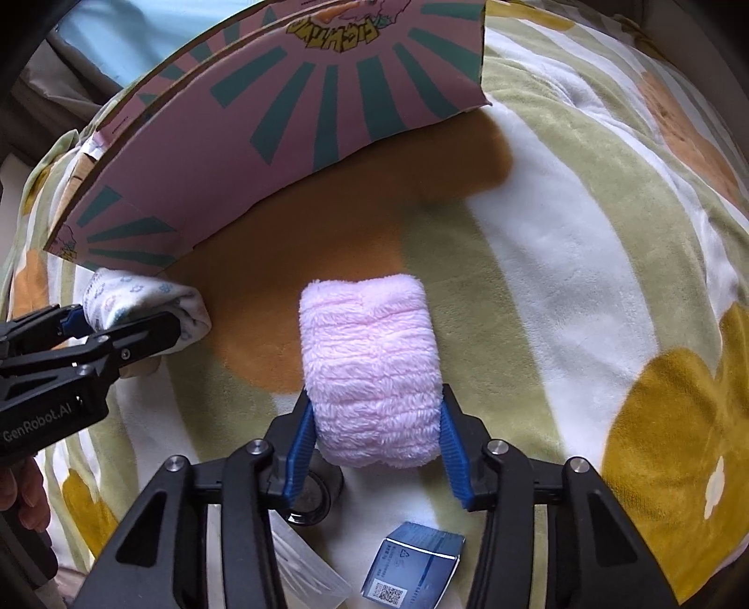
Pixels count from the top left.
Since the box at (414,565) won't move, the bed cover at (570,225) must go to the left in the image to meet it.
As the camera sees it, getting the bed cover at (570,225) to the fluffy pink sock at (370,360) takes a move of 100 millimeters left, 62 millimeters down and 12 millimeters back.
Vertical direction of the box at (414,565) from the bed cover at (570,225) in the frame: down
